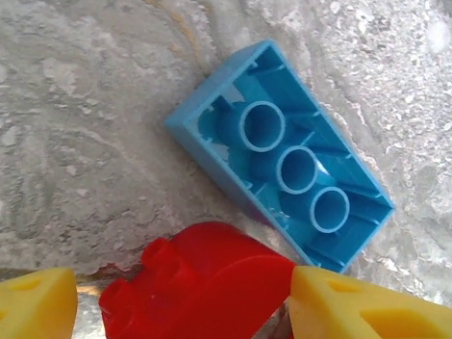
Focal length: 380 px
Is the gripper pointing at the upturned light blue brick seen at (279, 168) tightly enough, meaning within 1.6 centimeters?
No.
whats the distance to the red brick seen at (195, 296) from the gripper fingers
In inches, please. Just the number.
0.3
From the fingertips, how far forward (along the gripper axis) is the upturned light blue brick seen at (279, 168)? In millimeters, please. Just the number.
18
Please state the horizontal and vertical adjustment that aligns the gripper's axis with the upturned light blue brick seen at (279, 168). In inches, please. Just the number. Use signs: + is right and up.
1.0, 1.0
